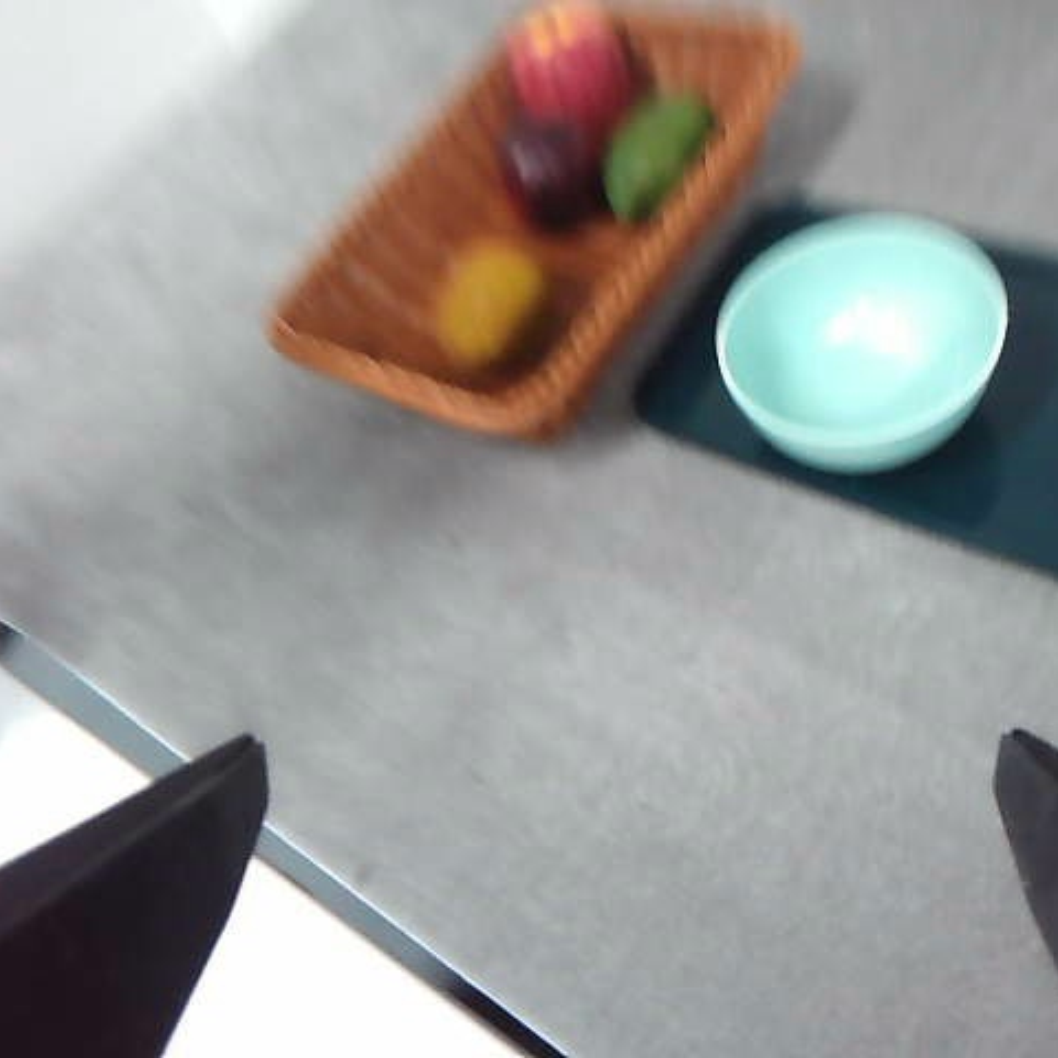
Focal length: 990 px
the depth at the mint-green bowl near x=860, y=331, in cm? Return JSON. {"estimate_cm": 47.0}
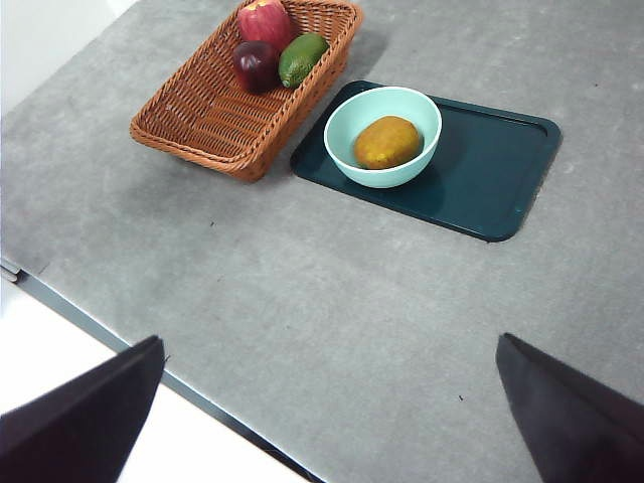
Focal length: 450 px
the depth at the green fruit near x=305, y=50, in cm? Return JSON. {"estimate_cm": 55.7}
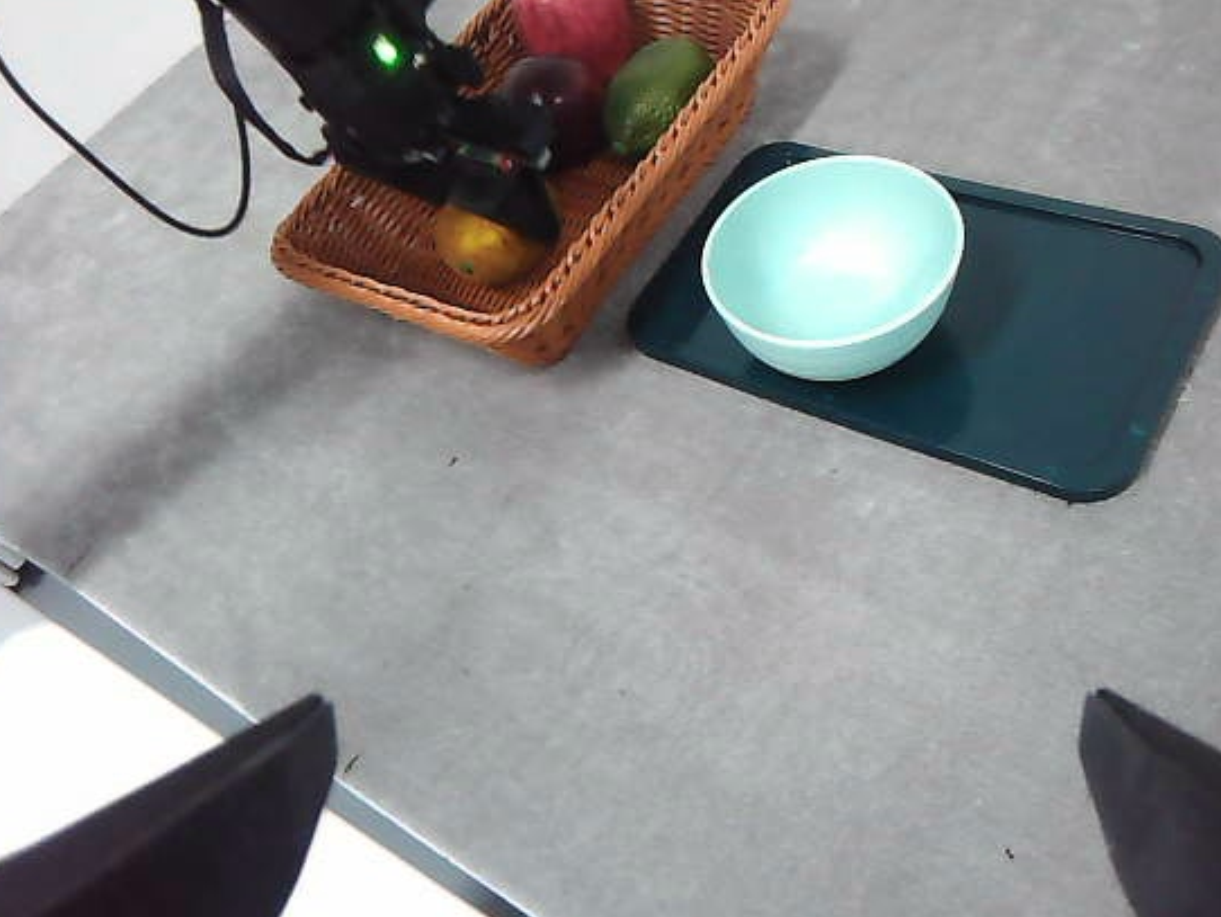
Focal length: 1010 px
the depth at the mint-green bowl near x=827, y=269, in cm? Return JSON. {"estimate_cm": 51.4}
